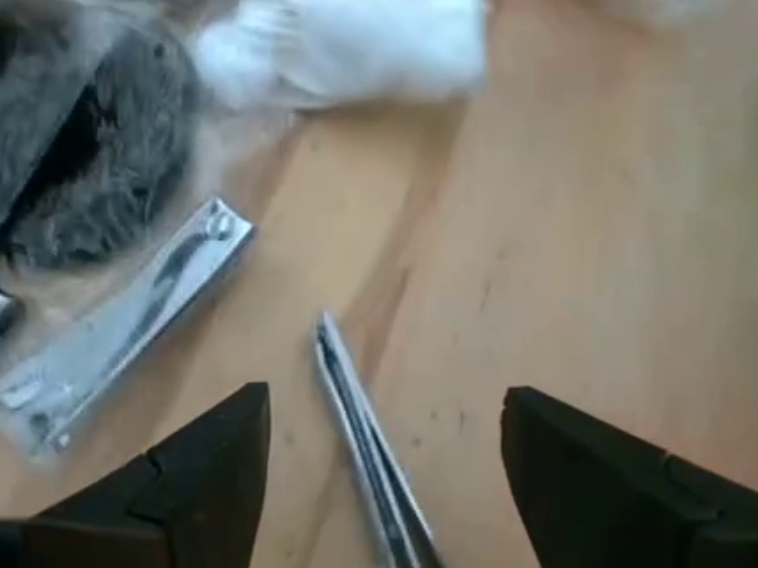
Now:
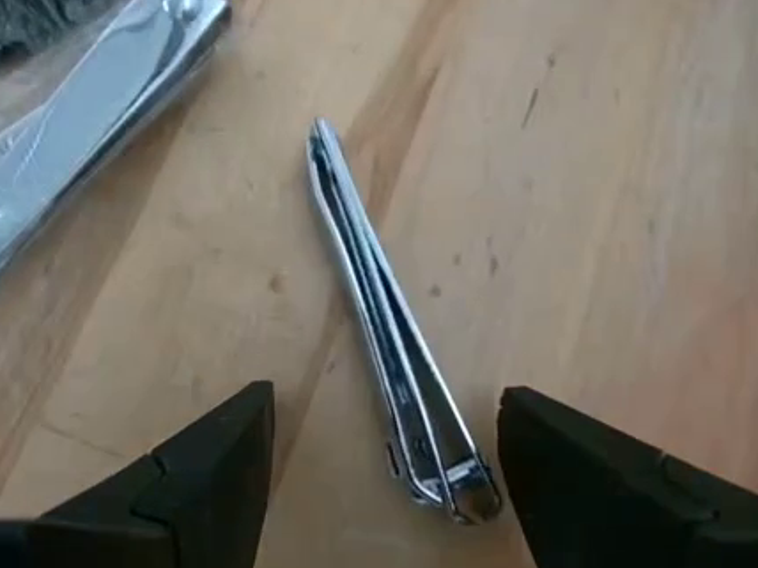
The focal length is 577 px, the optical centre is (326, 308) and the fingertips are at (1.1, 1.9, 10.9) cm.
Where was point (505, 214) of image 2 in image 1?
[470, 378]
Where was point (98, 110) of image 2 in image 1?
[153, 307]
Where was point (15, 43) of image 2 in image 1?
[95, 254]
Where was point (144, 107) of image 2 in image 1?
[188, 303]
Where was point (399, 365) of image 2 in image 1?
[388, 505]
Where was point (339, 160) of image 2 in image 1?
[337, 341]
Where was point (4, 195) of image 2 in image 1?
[81, 370]
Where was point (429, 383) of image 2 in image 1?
[413, 522]
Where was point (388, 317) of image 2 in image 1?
[378, 465]
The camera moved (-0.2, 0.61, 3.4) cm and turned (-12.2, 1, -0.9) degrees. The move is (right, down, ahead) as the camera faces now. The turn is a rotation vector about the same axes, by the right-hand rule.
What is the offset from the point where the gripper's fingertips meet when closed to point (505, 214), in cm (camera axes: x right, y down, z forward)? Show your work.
Match in image 1: (470, 378)
Lens distortion: small
Without the rotation = (470, 378) rotated by (12.2, -1, 0.9) degrees = (459, 257)
Parallax in x = 459 - 505 = -46 px
Pixels from centre = 459 - 326 = 133 px
Depth = (focal length * move right - pixels from centre * move ahead) / parallax = (577 * (-0.2) - 133 * 3.4) / (-46) = (-115.4 - 452.2) / (-46) = -567.6 / (-46) = 12.3 cm
Right of the camera = (x - centre x) * depth / focal length = (505 - 326) * 12.3 / 577 = 3.8 cm
Down from the camera = (y - centre y) * depth / focal length = (214 - 308) * 12.3 / 577 = -2.0 cm
Offset = (right, down, depth) - fingertips = (3.8, -2.0, 12.3) - (1.1, 1.9, 10.9) = (2.7, -3.9, 1.4) cm
Between the fingers? no
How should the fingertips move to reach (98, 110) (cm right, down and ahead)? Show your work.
Match in image 1: (153, 307)
Lens distortion: small
Without the rotation = (153, 307) rotated by (12.2, -1, 0.9) degrees = (139, 179)
Parallax in y = 179 - 110 = 69 px
Pixels from centre = 179 - 308 = -129 px
Depth = (focal length * move down - pixels from centre * move ahead) / parallax = (577 * 0.61 - (-129) * 3.4) / 69 = (351.97 - (-438.6)) / 69 = 790.57 / 69 = 11.5 cm
Right of the camera = (x - centre x) * depth / focal length = (98 - 326) * 11.5 / 577 = -4.5 cm
Down from the camera = (y - centre y) * depth / focal length = (110 - 308) * 11.5 / 577 = -3.9 cm
Offset = (right, down, depth) - fingertips = (-4.5, -3.9, 11.5) - (1.1, 1.9, 10.9) = (-5.6, -5.8, 0.6) cm
Between the fingers? no
